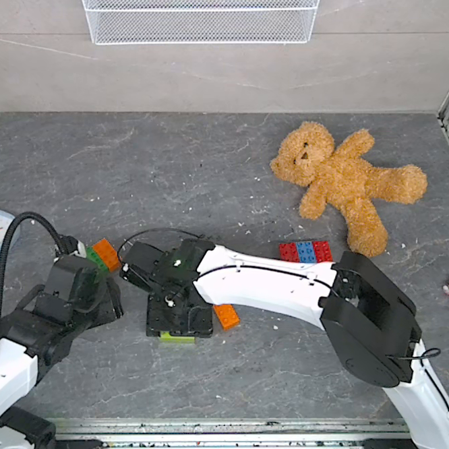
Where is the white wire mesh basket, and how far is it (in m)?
(267, 4), 0.900 m
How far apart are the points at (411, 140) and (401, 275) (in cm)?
37.7
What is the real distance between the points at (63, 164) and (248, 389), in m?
0.63
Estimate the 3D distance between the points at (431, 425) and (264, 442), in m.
0.28
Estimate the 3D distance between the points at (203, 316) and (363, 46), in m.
0.70
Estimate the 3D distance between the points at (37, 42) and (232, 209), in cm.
57.2
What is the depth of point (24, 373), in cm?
55.7
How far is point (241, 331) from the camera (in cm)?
88.9
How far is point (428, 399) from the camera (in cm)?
58.0
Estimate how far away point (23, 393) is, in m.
0.57
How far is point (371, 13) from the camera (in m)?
1.05
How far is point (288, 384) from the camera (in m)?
0.83
